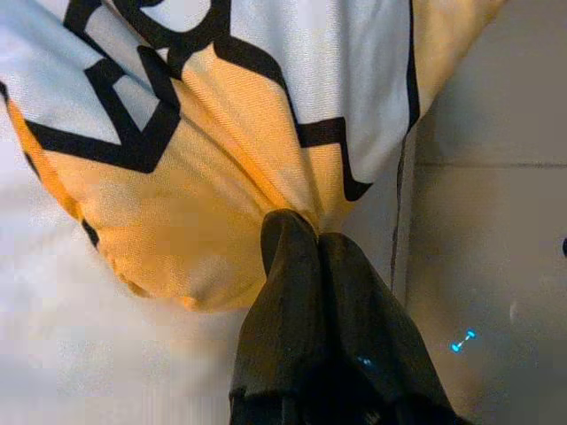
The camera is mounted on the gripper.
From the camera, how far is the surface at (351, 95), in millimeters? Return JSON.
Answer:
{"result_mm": 104}
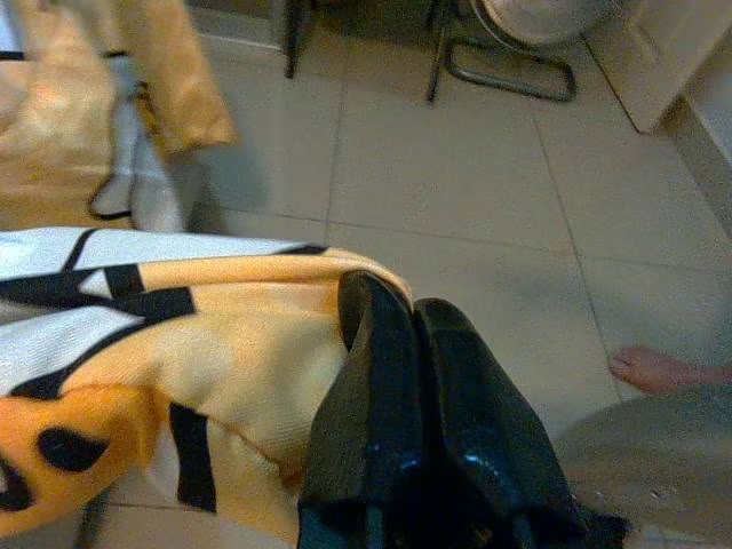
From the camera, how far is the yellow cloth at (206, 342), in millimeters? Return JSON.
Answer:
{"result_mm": 98}
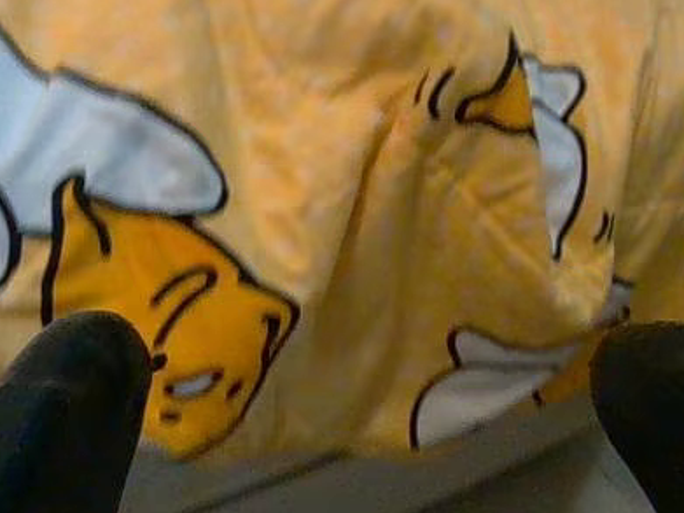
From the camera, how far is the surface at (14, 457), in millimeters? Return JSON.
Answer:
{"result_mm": 64}
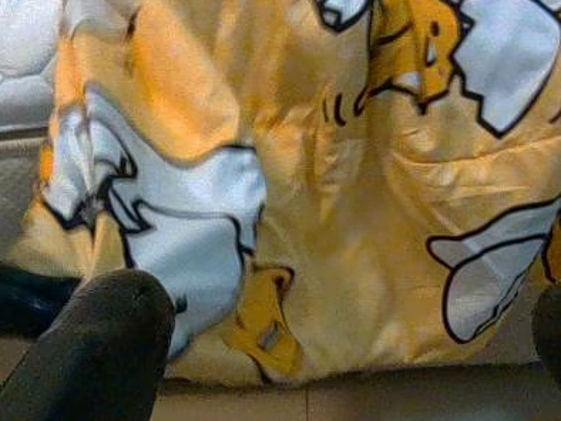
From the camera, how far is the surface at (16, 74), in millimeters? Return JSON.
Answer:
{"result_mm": 523}
